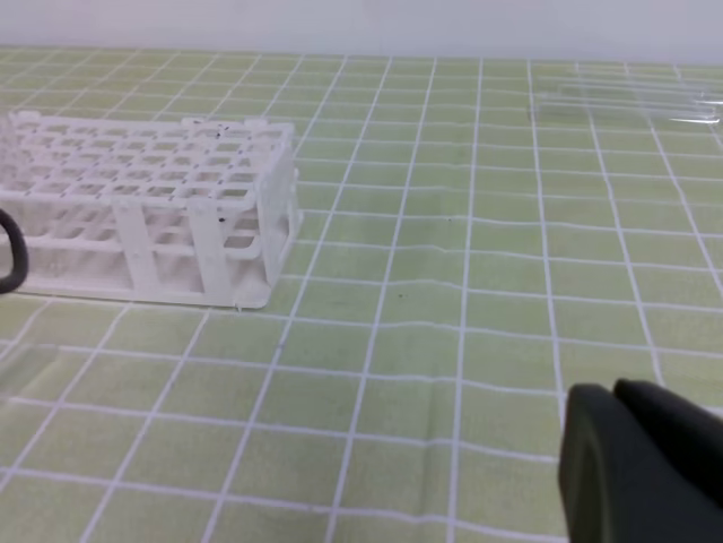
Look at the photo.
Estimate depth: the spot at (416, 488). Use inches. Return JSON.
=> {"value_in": 11}
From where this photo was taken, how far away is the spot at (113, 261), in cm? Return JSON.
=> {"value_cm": 43}
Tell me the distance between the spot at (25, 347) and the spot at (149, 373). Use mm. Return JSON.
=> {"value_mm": 73}
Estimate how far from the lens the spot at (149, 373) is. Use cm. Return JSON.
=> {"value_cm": 35}
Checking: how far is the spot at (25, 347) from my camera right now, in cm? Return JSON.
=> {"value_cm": 36}
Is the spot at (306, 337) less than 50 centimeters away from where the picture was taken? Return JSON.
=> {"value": true}
